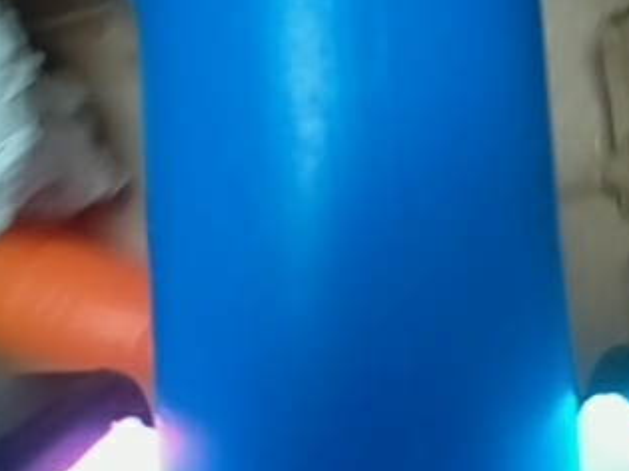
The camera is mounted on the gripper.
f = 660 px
Relative to the camera, pixel column 88, row 32 sits at a depth of 156 mm.
The distance between the lens and pixel column 8, row 312 is 139 mm.
The 3D distance between pixel column 88, row 32 and pixel column 8, row 312 comes to 67 mm.
Straight-line distance, pixel column 600, row 306 to pixel column 596, row 54: 56 mm.
